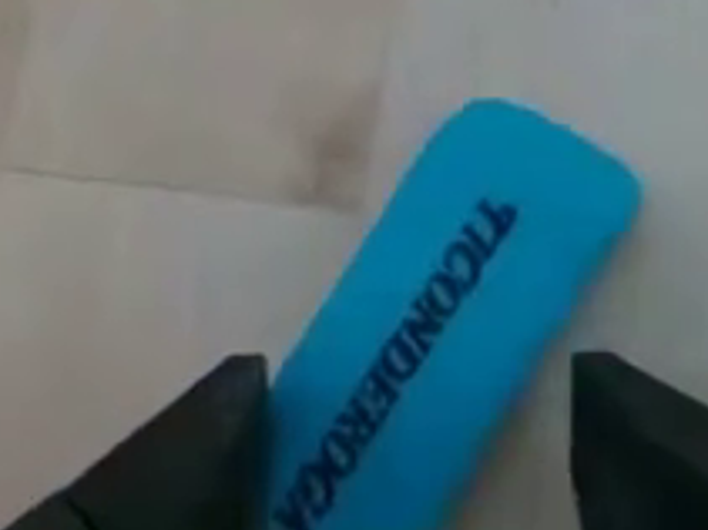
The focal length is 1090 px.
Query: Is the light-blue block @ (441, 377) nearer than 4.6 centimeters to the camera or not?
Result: No
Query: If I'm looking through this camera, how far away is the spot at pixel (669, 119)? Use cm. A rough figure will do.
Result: 11 centimeters
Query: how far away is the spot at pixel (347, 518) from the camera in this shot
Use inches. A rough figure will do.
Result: 4 inches
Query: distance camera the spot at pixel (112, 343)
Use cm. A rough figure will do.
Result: 12 centimeters
